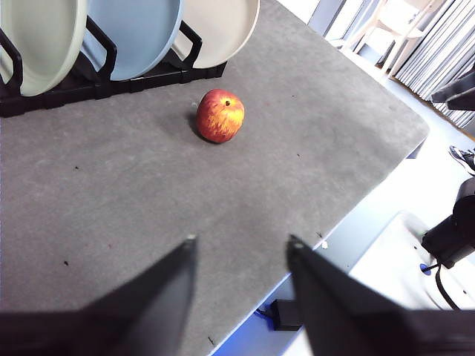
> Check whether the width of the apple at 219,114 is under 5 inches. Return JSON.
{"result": true}
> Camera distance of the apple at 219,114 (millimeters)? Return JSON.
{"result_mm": 478}
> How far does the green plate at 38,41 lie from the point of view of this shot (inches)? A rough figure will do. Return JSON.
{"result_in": 16}
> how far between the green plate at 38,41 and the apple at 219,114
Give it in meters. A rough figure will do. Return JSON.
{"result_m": 0.24}
